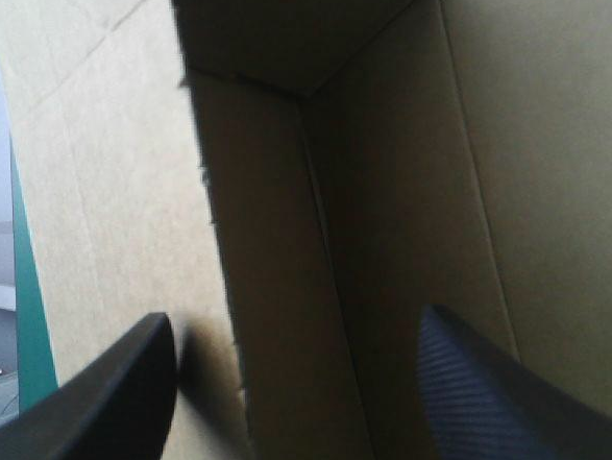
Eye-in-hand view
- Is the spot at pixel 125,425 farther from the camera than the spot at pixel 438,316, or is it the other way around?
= spot at pixel 438,316
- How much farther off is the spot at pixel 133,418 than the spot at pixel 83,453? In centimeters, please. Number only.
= 2.1
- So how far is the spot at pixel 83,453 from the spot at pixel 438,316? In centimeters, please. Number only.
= 7.1
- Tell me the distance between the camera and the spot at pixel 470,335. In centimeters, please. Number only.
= 10.2
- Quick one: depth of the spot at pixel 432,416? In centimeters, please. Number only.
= 11.2
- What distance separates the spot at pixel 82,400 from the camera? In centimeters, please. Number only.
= 8.0
